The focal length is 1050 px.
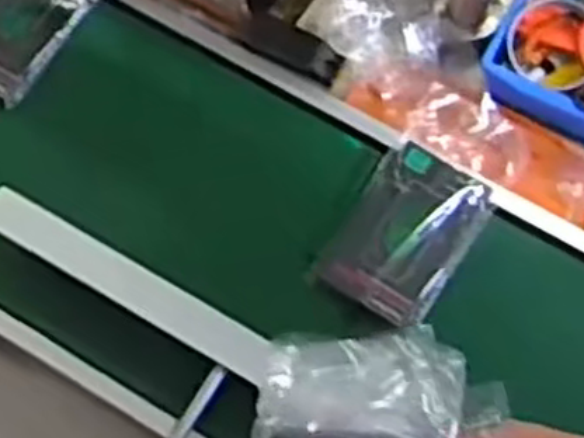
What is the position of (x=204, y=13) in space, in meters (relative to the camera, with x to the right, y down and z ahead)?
(-0.072, -0.168, 0.855)

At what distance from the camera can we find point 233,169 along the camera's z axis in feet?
2.73

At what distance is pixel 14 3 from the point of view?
86.8 centimetres

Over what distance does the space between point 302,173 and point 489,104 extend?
192 mm

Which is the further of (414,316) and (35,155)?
(35,155)

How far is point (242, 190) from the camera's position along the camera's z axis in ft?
2.71

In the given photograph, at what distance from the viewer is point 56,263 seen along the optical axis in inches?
29.95

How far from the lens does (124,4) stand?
0.87m

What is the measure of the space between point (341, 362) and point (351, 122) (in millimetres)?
346

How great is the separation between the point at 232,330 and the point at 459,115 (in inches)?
11.27

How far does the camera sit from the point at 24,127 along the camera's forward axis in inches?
33.27

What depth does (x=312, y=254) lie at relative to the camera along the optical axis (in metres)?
0.80

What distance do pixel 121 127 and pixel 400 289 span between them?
0.862 feet

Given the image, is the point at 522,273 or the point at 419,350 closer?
the point at 419,350

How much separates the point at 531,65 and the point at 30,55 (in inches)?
16.67

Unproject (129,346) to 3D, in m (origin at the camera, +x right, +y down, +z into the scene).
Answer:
(-0.116, 0.090, 0.760)

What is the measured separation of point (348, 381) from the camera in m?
0.52

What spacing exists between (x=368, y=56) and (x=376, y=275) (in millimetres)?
227

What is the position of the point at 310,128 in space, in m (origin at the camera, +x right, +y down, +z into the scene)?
(0.015, -0.072, 0.831)

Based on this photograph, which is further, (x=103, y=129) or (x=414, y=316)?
(x=103, y=129)

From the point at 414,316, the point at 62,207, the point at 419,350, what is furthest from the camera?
the point at 62,207

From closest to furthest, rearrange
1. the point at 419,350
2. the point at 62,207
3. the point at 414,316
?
the point at 419,350 → the point at 414,316 → the point at 62,207

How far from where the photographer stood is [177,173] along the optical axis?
840 mm
